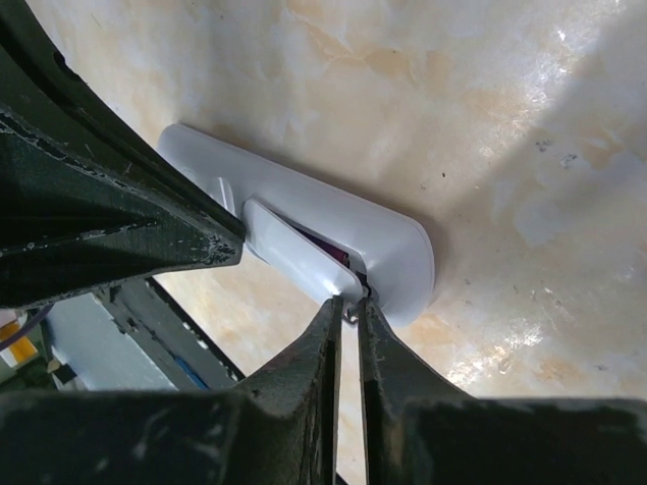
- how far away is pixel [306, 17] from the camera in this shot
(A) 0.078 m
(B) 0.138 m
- B
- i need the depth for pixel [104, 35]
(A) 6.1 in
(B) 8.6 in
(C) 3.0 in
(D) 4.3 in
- B
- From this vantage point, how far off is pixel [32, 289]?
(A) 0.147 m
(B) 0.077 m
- A
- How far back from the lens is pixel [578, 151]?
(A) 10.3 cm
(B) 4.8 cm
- A
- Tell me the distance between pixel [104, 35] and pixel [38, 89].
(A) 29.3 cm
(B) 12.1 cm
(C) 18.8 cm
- B
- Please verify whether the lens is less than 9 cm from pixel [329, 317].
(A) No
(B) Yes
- A
